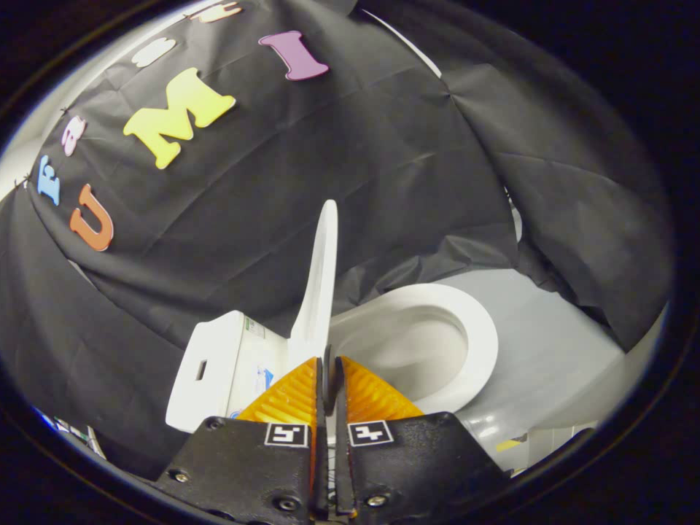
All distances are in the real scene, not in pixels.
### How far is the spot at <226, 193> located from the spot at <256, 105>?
411 millimetres

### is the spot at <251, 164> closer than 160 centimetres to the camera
Yep

